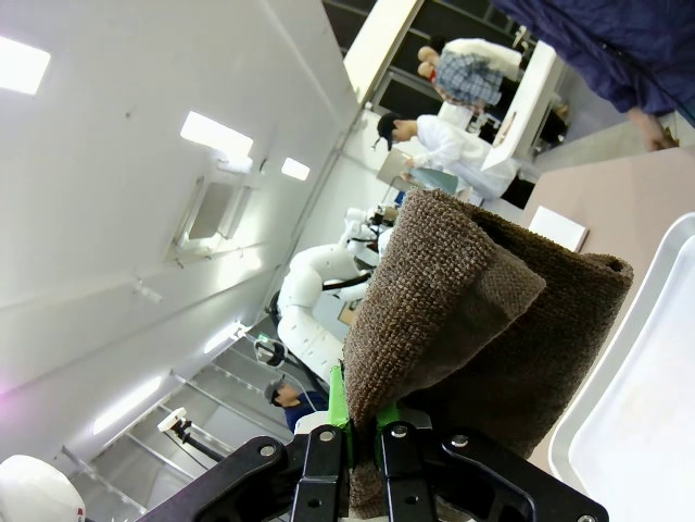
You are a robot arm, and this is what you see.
deeper of the folded brown cloth @ x=478, y=315 and the point at x=104, y=399: The point at x=104, y=399
measured depth of the point at x=155, y=426: 10.5 feet
distant one of the point at x=190, y=286, the point at x=611, y=247: The point at x=190, y=286
measured distance the folded brown cloth @ x=478, y=315 to the point at x=611, y=247: 2.0 feet
the point at x=352, y=363 vs the point at x=165, y=343 farther: The point at x=165, y=343
